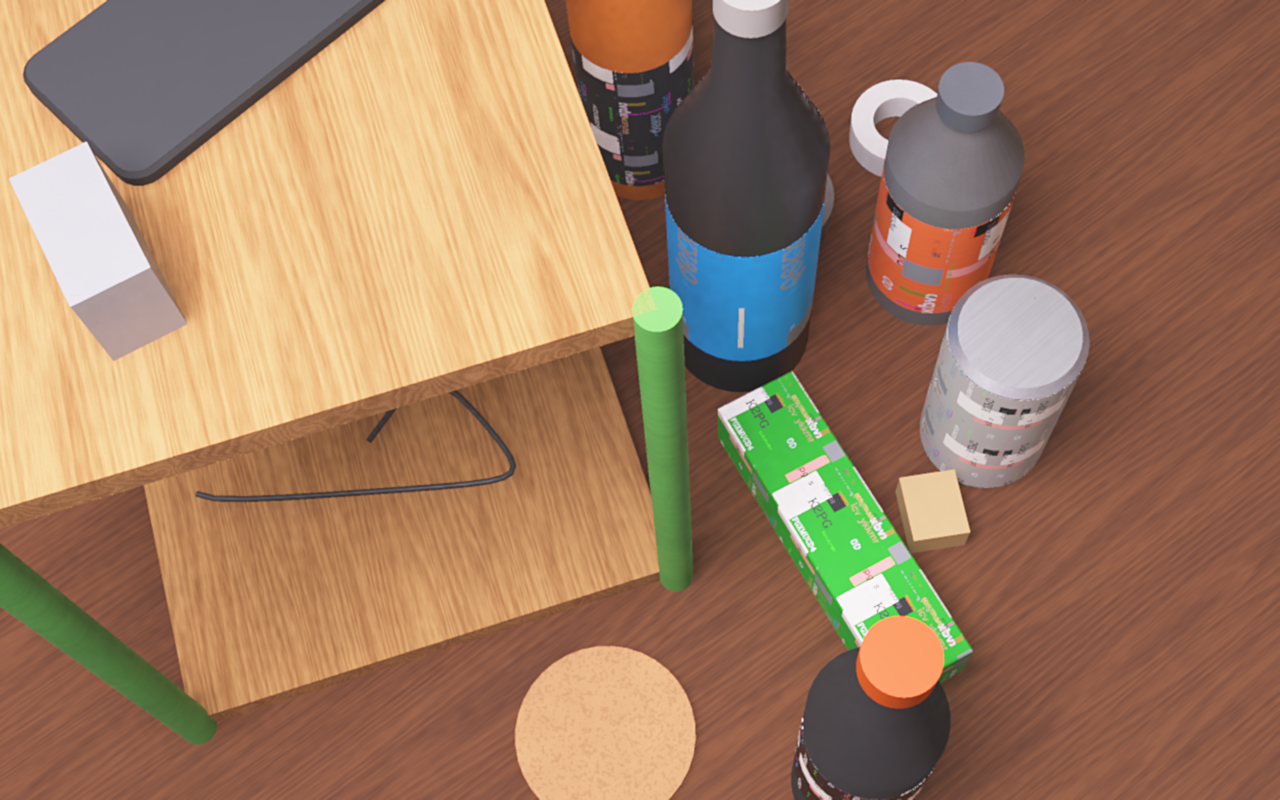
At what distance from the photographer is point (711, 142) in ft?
2.24

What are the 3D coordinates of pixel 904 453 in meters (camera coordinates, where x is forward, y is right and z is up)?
(0.854, 0.142, -0.029)

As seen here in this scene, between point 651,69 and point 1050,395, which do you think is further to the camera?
point 651,69

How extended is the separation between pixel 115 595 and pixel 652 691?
11.40 inches

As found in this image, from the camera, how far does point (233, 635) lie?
812mm

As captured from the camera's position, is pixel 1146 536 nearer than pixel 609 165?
Yes

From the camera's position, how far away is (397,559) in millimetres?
826

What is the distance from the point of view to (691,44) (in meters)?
0.83

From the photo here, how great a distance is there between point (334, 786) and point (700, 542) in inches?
8.80

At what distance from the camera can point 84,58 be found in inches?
23.78

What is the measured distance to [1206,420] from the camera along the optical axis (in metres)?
0.85

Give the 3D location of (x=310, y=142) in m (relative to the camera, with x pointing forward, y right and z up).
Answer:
(0.594, -0.123, 0.096)

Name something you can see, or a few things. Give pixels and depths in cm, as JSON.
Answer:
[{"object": "bottle", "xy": [943, 197], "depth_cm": 77.0}, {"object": "box", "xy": [830, 518], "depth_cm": 79.9}]

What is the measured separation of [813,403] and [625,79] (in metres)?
0.20

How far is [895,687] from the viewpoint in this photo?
56.8 centimetres

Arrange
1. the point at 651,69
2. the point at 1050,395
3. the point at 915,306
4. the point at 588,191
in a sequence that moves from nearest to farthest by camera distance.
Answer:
1. the point at 588,191
2. the point at 1050,395
3. the point at 651,69
4. the point at 915,306

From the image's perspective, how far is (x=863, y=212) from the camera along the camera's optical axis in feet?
3.01

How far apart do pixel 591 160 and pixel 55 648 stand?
43.6 cm
